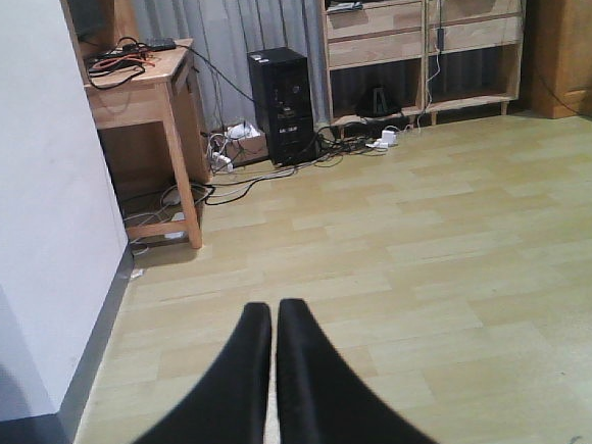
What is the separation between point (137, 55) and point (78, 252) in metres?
1.01

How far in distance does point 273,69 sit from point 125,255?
1.11 meters

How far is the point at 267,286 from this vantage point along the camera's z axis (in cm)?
161.6

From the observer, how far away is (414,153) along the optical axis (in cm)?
288.3

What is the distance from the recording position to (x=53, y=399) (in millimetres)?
1216

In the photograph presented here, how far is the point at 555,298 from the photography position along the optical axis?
5.271ft

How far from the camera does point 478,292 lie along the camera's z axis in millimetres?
1674

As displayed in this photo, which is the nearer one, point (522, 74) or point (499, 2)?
point (499, 2)

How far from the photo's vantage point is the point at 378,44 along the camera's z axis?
119.25 inches

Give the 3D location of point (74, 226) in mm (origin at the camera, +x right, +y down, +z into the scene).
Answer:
(-666, 13, 1499)

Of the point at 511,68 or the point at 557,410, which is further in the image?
the point at 511,68

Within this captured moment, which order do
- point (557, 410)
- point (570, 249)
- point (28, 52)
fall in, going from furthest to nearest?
point (570, 249) > point (28, 52) > point (557, 410)

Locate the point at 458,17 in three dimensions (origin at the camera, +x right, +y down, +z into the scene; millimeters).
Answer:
(959, -1206, 3016)

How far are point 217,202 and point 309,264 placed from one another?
0.72m

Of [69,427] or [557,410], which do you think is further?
[557,410]

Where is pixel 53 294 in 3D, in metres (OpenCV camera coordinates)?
(-0.629, 0.188, 1.301)

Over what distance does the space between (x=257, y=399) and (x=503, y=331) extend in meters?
1.57

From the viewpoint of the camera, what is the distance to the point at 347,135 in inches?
110.55

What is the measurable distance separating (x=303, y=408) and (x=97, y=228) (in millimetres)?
1523

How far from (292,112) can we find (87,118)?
1017 mm

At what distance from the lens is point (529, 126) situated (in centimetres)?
309.0

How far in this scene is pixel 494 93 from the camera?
335.6cm

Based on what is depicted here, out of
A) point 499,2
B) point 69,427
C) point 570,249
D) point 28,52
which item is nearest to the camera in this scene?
point 69,427
